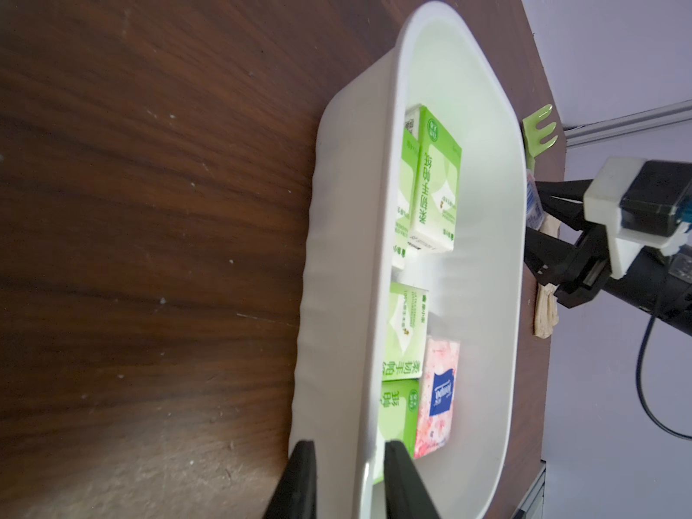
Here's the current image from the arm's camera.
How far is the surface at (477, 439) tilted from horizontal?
approximately 79 degrees
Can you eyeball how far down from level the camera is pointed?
approximately 46 degrees
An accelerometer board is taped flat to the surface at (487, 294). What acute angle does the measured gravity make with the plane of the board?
approximately 17 degrees
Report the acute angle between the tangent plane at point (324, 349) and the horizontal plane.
approximately 78 degrees
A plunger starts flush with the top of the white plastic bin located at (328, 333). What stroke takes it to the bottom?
approximately 5.8 cm
